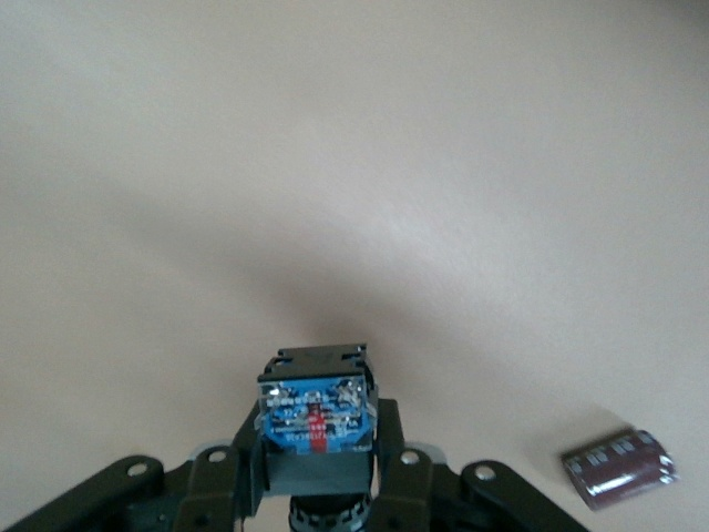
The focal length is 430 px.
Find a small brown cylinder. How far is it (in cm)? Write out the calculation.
Location: (620, 469)
Edge pixels: (573, 484), (663, 449)
Span in pixels = sqrt((663 - 573)^2 + (484 - 449)^2) = 97 px
True span ≈ 5.5 cm
Distance from the camera = focal length * true span / span in pixels = 430 * 5.5 / 97 = 24.4 cm
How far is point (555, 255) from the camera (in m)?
0.264
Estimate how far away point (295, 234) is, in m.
0.273
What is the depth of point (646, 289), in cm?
26.1
